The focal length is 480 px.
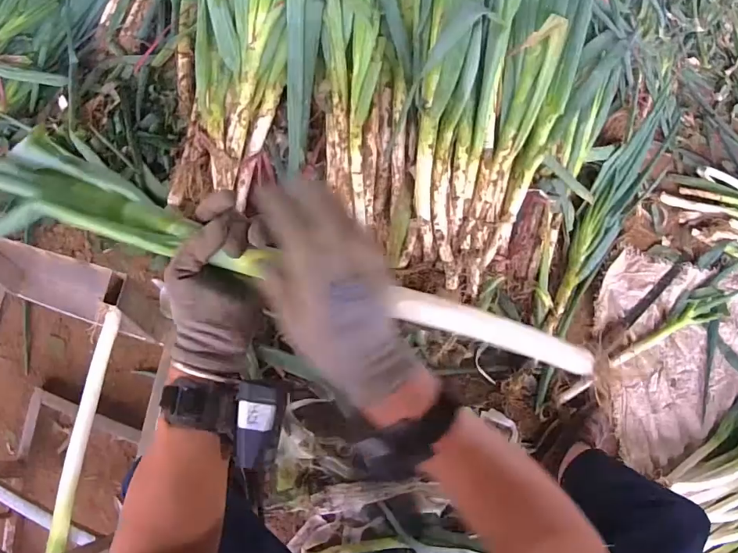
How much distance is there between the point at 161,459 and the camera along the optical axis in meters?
0.31

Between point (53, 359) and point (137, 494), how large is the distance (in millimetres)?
648

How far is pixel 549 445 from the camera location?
87.5 centimetres

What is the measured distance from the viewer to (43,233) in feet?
2.79

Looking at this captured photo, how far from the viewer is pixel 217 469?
1.113ft

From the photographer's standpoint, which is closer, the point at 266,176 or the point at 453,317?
the point at 453,317

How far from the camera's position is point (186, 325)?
0.36 metres

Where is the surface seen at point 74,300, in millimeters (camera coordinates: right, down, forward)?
(-415, 43, 591)

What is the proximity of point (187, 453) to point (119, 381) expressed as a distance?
603 mm

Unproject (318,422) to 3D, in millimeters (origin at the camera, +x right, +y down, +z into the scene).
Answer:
(-86, 252, 800)

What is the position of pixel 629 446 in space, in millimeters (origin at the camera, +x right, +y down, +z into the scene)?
(568, 387, 901)

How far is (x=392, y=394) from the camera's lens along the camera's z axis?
34.0cm

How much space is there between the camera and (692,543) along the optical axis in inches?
17.47

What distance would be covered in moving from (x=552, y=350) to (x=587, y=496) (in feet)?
1.22

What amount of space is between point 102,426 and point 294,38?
0.77 metres

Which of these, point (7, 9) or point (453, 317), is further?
point (7, 9)

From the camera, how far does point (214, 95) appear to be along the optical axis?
81.7 centimetres

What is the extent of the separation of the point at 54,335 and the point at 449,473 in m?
0.81

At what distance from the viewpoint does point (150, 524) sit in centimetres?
28.3

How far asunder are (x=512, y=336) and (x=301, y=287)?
7.39 inches
